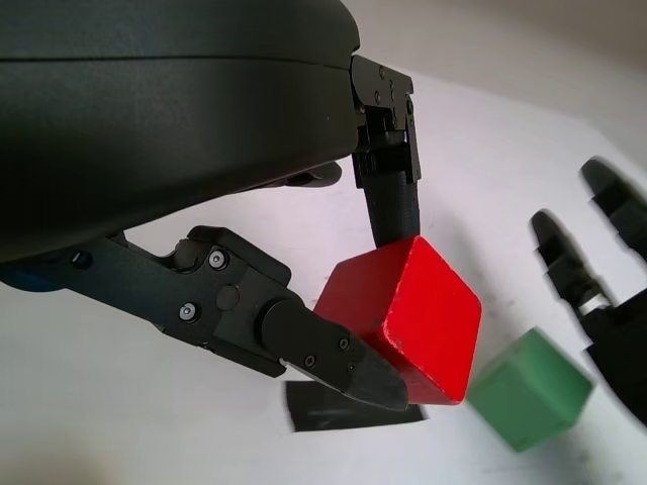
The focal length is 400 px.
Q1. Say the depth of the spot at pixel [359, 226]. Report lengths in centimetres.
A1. 31.6 centimetres

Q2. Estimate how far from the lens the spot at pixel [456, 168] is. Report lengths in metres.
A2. 0.422 metres

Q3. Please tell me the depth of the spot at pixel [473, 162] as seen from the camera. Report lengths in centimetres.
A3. 44.5 centimetres

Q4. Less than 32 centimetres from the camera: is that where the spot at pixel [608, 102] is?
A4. no

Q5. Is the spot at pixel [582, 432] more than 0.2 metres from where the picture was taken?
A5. yes

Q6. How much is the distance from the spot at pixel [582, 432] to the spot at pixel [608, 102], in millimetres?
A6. 601 millimetres

